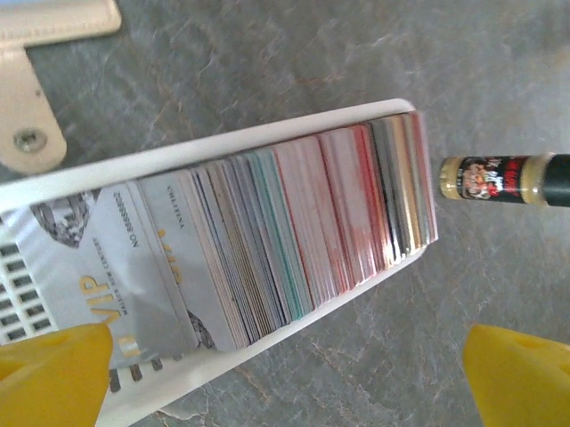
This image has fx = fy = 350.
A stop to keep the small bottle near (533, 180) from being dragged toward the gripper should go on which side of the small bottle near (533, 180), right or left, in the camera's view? left
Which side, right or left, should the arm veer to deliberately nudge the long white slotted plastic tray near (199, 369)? left
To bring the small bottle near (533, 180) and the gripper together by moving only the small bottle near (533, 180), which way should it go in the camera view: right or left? left
